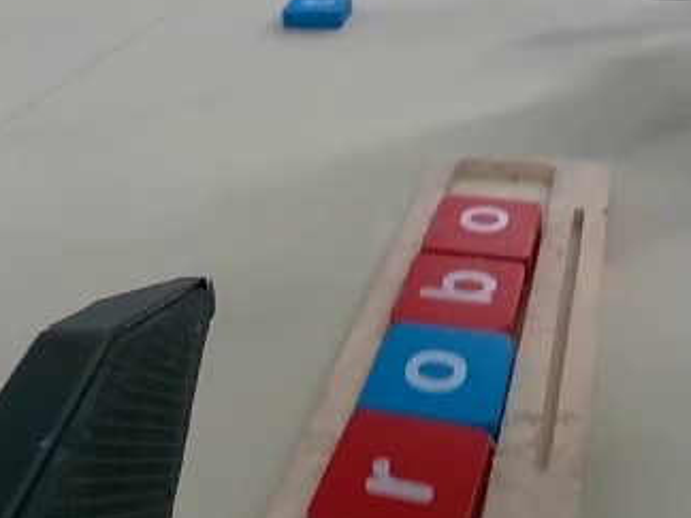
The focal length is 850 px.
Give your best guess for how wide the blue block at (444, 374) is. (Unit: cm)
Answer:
3.0
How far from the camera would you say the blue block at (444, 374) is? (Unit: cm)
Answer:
18.3
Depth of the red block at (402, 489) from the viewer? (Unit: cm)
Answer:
15.6
